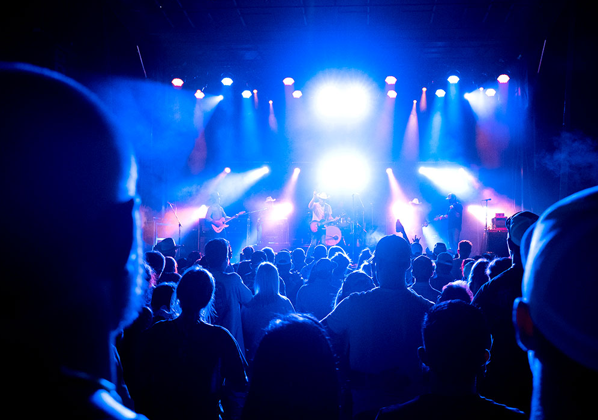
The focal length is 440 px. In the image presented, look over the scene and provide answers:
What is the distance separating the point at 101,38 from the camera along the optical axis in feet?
34.2

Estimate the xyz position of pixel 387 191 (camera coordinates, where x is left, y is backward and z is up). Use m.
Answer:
(-3.91, -19.22, 0.83)

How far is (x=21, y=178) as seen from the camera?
55 cm

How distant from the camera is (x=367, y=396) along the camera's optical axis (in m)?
2.92

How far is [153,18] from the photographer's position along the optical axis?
11.5 m

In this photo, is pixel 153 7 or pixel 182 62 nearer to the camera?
pixel 153 7

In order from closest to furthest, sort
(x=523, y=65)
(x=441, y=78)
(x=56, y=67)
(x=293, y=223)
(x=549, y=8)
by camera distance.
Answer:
(x=56, y=67), (x=549, y=8), (x=523, y=65), (x=441, y=78), (x=293, y=223)

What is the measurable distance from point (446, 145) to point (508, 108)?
3749 mm

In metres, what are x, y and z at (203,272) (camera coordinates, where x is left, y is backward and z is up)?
(0.67, -3.04, -0.44)

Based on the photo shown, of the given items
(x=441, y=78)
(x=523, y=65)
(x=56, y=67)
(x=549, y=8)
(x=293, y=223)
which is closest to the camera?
(x=56, y=67)

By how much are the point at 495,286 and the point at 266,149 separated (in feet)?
50.5

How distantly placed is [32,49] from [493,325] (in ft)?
29.9

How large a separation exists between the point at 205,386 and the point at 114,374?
7.72 feet

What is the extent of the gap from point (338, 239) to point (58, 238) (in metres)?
16.1

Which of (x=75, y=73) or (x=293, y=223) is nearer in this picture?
(x=75, y=73)

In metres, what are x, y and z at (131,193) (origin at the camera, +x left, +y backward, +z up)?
(0.27, -0.71, 0.03)

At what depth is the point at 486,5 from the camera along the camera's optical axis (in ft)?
33.6

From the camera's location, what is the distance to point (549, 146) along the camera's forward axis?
10.2m

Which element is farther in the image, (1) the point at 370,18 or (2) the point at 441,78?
(2) the point at 441,78

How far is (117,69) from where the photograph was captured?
11095mm

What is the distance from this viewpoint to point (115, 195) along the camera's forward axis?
0.65m

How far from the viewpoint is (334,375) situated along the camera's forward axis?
5.90 feet

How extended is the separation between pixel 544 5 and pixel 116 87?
34.5ft
